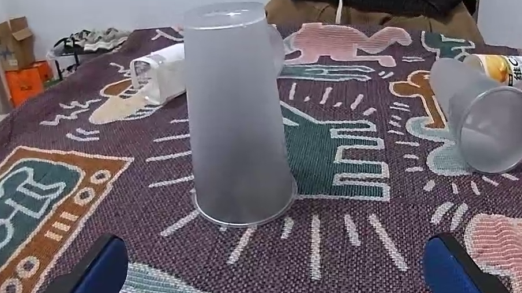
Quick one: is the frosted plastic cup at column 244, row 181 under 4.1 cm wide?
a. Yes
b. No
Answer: b
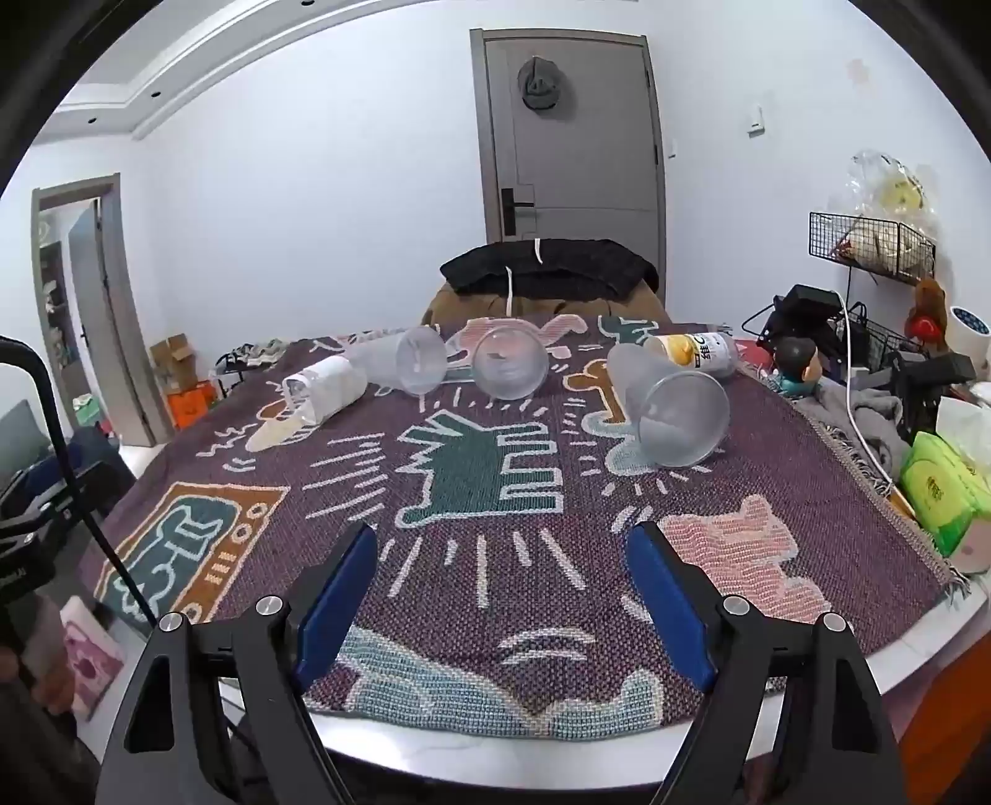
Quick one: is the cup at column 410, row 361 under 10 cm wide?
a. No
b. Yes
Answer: b
